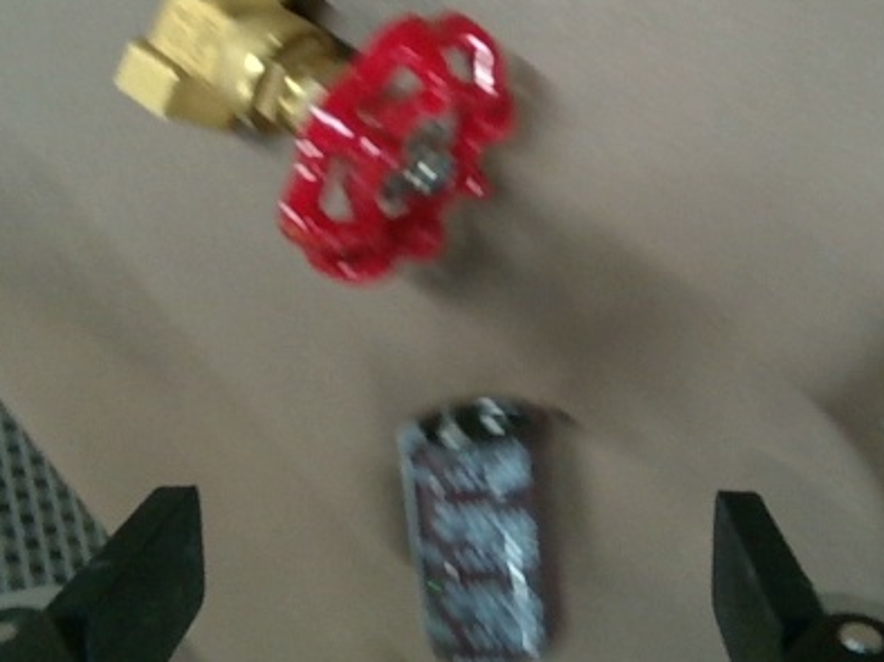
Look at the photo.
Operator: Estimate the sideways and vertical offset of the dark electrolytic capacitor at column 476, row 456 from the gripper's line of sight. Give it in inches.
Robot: 0.1 in to the right, 0.6 in up
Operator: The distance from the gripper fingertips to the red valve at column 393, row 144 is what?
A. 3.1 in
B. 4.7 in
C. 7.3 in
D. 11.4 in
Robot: A
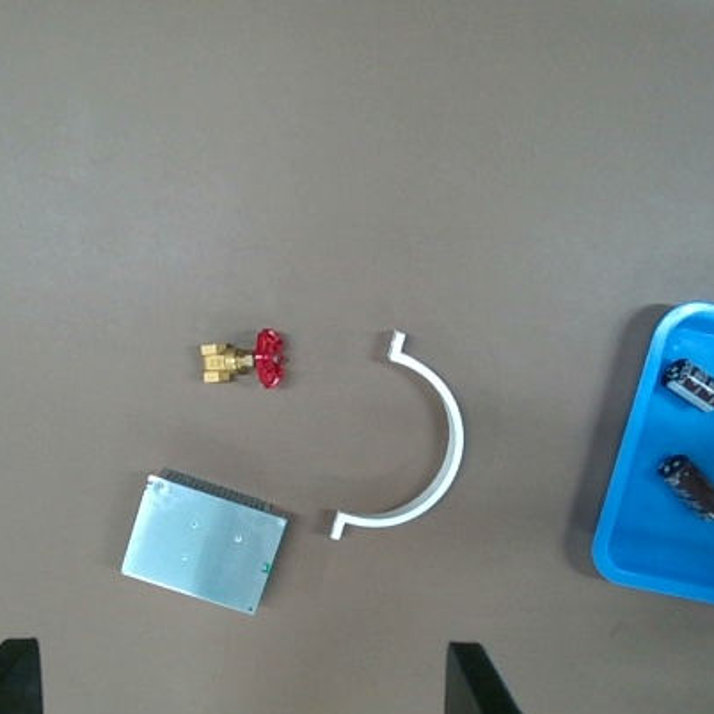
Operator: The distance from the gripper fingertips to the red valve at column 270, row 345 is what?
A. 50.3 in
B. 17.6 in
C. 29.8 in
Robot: B
